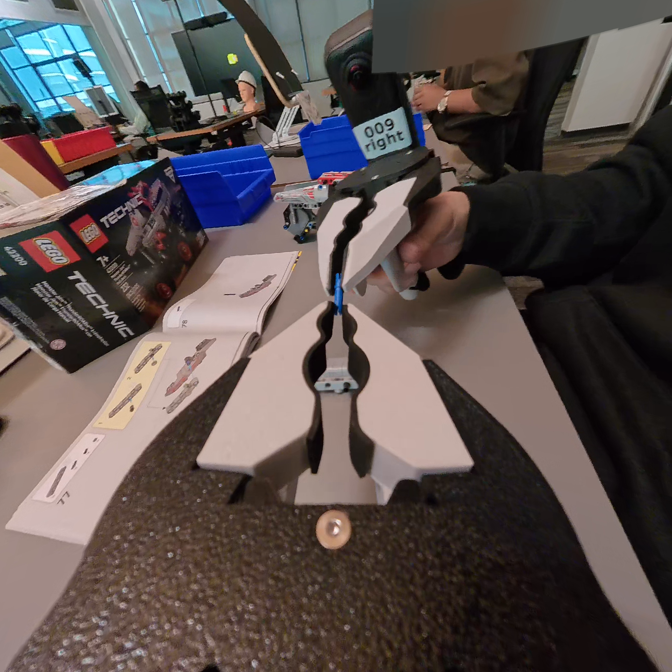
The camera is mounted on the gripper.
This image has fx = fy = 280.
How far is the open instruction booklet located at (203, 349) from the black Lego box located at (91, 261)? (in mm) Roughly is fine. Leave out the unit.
145

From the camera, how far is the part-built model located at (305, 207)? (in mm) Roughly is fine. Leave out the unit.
424

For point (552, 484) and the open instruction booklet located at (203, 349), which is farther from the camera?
open instruction booklet located at (203, 349)

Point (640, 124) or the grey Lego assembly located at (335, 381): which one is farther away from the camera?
point (640, 124)

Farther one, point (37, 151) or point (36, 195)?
point (37, 151)

